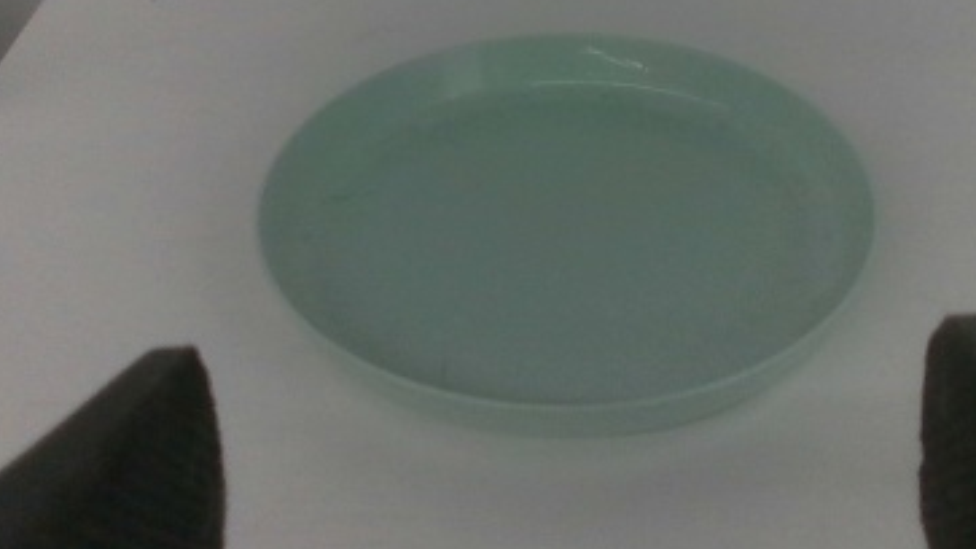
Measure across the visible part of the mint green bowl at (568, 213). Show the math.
True size ≈ 18.3 cm
Opposite edges: (262, 234), (869, 234)
Size in pixels = 869 - 262 = 607 px
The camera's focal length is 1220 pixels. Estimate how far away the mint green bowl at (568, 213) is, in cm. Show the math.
Depth = focal length * true size / size in pixels = 1220 * 18.3 / 607 = 36.8 cm
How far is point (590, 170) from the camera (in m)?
0.412
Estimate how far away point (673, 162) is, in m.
0.415
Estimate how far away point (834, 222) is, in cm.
37.7
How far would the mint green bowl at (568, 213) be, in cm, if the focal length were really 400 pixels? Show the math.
Depth = focal length * true size / size in pixels = 400 * 18.3 / 607 = 12.1 cm
